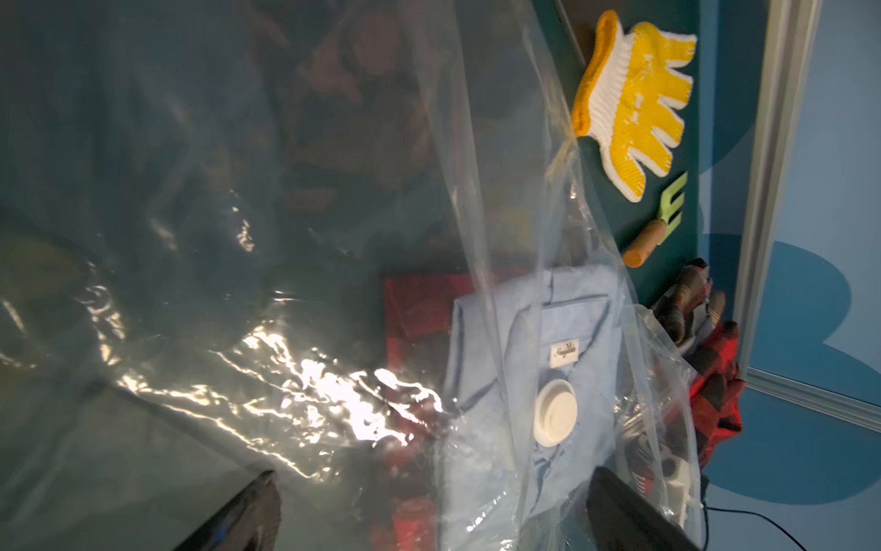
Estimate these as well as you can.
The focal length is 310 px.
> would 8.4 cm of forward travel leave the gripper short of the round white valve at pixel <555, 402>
yes
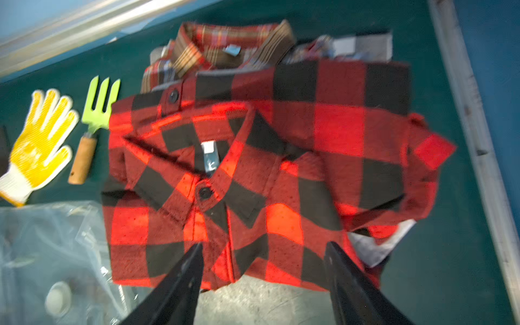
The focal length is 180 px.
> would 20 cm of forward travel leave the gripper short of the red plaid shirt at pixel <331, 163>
no
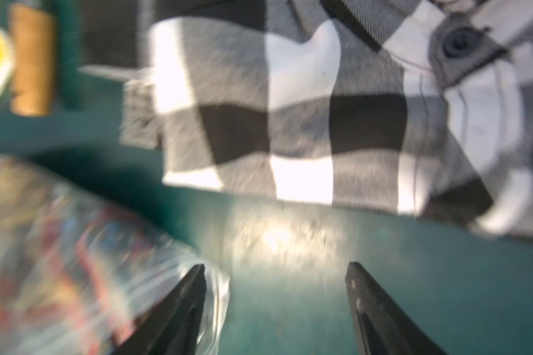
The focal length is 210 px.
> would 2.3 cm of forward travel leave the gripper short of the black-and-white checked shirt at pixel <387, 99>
yes
